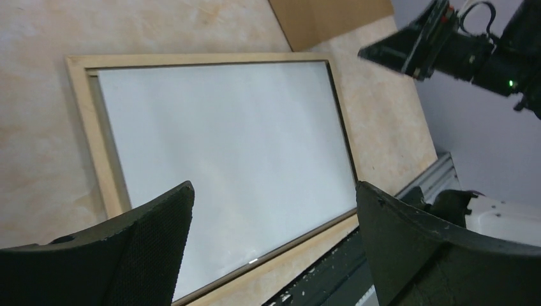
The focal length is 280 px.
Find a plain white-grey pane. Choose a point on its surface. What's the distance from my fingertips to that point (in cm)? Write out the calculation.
Where the fingertips would meet: pixel (275, 188), depth ≈ 14.9 cm
Plain white-grey pane: pixel (228, 127), depth ≈ 42.3 cm
Forward = object depth − fingertip depth = 42.3 − 14.9 = 27.4 cm
Right of the fingertips ≈ -7.2 cm
Down from the fingertips ≈ -5.9 cm
Total distance = √(forward² + right² + down²) = √(27.4² + (-7.2)² + (-5.9)²) = 28.9 cm
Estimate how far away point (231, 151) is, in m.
0.422
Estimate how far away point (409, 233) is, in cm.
8.9
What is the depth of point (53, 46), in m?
0.313
